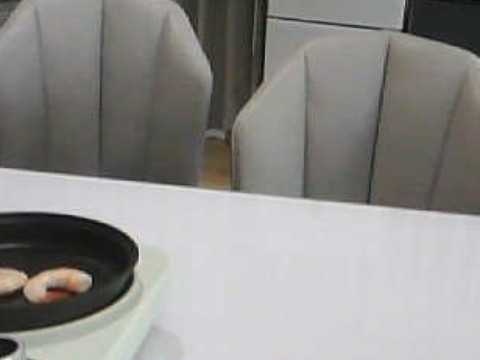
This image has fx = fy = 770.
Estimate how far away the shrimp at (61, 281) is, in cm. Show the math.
True span: about 4.2 cm
Opposite edges: (23, 292), (87, 274)
Span in the image = sqrt((87 - 23)^2 + (292 - 274)^2) = 66 px
Depth = focal length * true span / span in the image = 770 * 4.2 / 66 = 49.0 cm
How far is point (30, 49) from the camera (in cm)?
168.5
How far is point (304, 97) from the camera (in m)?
1.34
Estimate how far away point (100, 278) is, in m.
0.54
